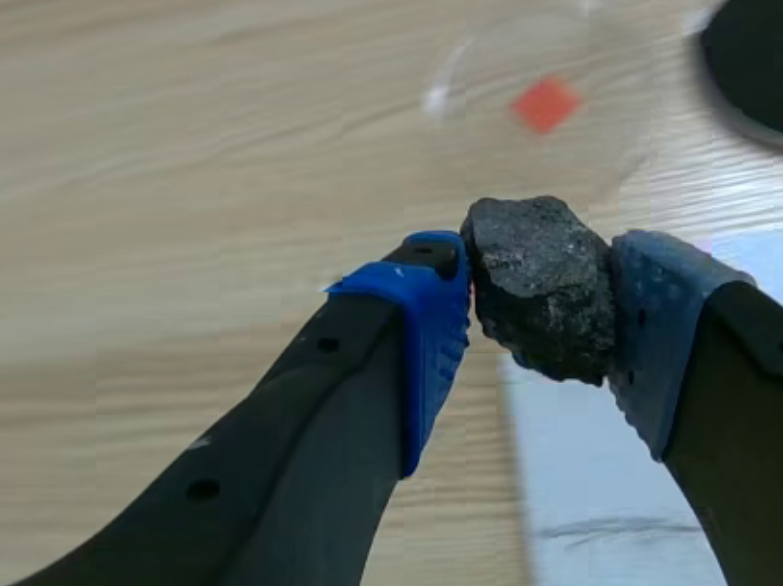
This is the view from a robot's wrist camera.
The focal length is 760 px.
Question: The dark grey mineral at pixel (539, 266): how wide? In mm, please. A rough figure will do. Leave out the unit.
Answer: 23

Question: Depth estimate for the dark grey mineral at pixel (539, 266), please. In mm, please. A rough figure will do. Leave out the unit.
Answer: 120

